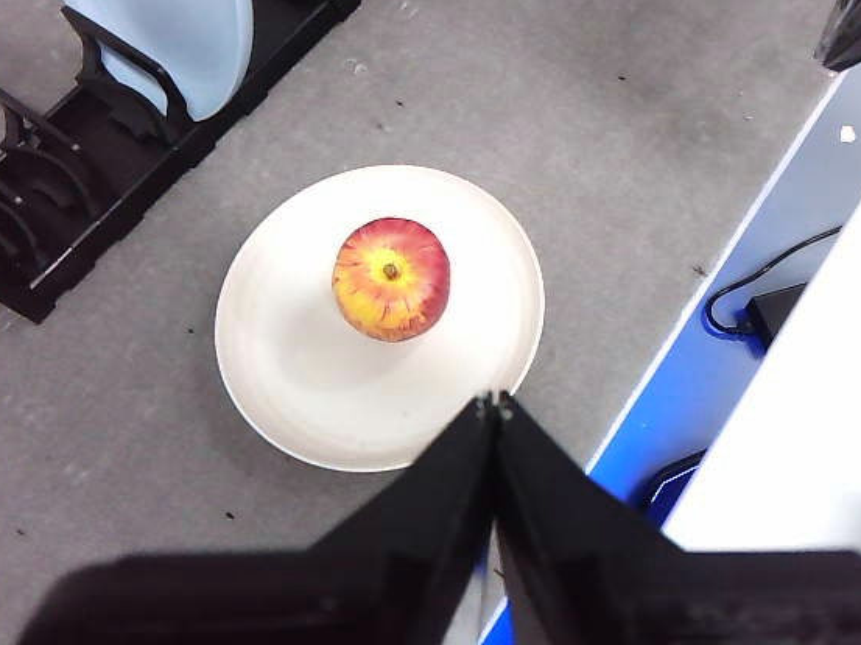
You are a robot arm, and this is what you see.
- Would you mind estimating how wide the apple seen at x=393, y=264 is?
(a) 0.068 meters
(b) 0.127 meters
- (a) 0.068 meters
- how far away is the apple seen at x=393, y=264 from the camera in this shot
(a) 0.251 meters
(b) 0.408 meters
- (b) 0.408 meters
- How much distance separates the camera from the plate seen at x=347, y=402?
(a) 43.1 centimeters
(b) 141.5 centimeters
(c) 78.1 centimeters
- (a) 43.1 centimeters
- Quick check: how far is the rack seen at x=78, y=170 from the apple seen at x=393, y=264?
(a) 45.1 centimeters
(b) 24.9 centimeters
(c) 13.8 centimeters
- (b) 24.9 centimeters
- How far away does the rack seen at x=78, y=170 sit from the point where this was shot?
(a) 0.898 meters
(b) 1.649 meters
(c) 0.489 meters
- (c) 0.489 meters
